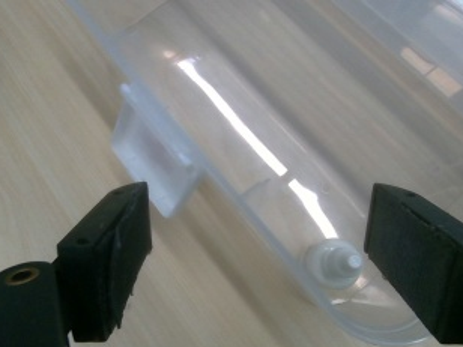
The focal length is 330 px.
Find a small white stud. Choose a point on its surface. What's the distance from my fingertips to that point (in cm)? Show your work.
Where the fingertips would meet: at (253, 199), depth: about 11.2 cm
Small white stud: at (335, 263), depth: about 24.7 cm
Ahead = object depth - fingertip depth = 24.7 - 11.2 = 13.5 cm
Right of the fingertips: about 7.3 cm
Down from the fingertips: about 5.7 cm
Total distance = sqrt(ahead^2 + right^2 + down^2) = sqrt(13.5^2 + 7.3^2 + 5.7^2) = 16.4 cm
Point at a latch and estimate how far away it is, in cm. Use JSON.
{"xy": [155, 161], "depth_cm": 20.8}
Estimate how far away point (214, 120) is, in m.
0.281
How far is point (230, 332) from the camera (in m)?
0.236
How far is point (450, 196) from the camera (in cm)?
25.9
